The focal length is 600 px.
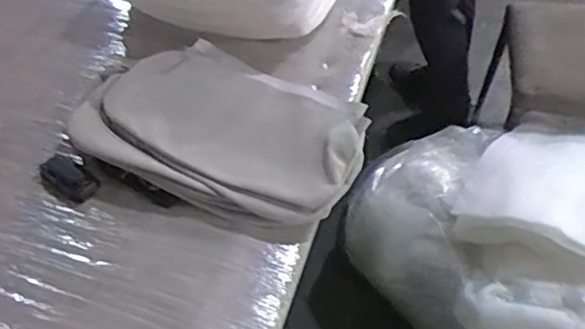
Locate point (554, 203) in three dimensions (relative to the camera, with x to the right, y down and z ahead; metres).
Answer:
(0.594, 0.088, 1.367)

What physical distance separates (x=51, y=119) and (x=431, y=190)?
867mm

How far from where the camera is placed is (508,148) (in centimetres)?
152.2

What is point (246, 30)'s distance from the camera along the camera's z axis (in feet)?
3.92

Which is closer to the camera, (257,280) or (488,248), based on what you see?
(257,280)

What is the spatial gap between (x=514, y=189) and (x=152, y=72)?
87.0cm

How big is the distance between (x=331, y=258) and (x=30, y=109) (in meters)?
1.02

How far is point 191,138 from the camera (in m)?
1.00

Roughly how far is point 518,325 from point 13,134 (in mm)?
1064

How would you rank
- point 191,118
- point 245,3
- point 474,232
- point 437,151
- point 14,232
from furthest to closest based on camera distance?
point 437,151 → point 474,232 → point 245,3 → point 191,118 → point 14,232

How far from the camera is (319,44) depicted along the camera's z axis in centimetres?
122.5

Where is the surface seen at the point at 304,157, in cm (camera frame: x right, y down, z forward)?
(1.9, -1.2, 97.8)

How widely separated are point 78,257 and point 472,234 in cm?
87.6

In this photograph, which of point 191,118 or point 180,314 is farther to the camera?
point 191,118

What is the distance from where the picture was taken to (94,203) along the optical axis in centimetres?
95.0

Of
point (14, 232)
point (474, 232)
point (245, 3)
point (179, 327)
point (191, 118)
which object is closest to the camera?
point (179, 327)

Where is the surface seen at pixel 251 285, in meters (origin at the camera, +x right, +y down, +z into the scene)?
(-0.059, 0.172, 0.855)

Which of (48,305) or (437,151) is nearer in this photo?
(48,305)

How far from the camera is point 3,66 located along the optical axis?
121.4cm

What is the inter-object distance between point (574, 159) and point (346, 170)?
0.83 meters

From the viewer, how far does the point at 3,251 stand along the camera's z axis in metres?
0.88

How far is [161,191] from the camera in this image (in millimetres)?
956

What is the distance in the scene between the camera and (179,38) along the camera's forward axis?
1.24 m
